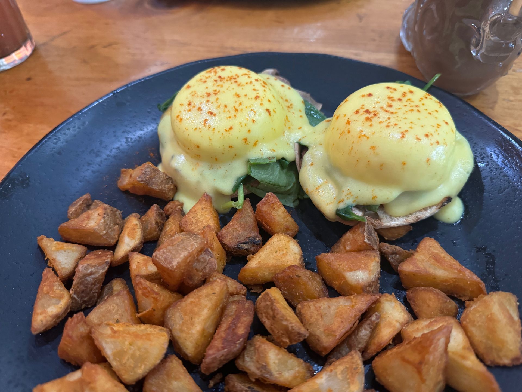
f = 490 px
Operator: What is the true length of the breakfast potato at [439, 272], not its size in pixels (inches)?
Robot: It comes to about 1.6 in.
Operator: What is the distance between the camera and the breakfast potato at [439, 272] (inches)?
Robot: Roughly 9.0 in.
